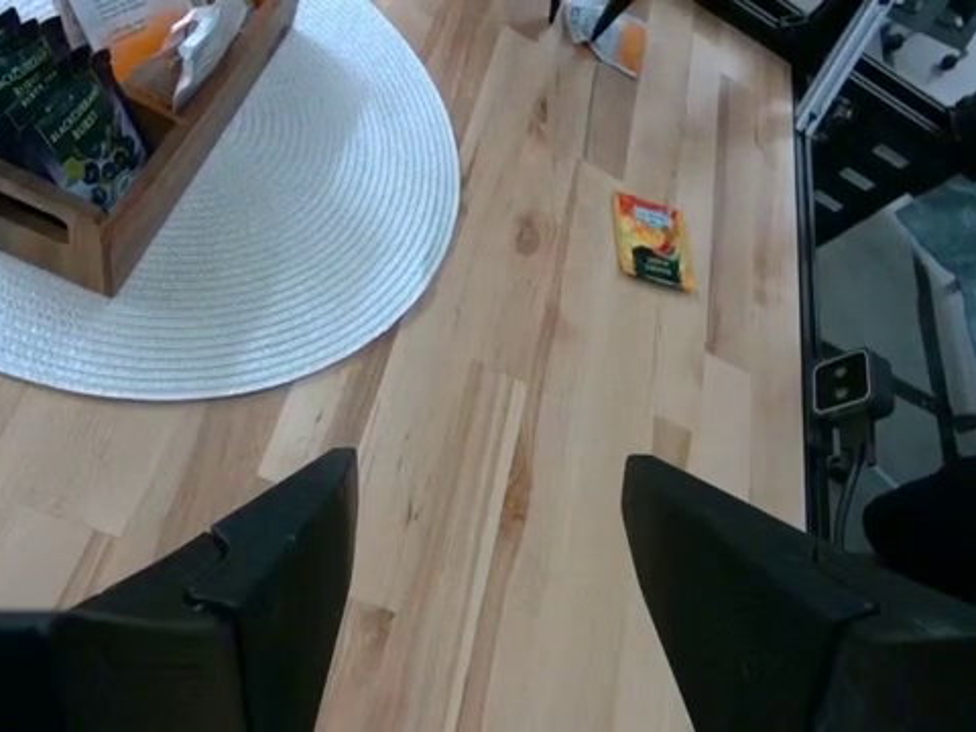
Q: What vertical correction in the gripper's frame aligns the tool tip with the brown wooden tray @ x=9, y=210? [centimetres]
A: Up: 2.4 cm.
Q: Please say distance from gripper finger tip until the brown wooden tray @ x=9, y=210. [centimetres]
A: 28.3 cm.
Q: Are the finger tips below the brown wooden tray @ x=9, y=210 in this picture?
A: Yes.
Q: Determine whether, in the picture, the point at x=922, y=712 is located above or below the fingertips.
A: Below.
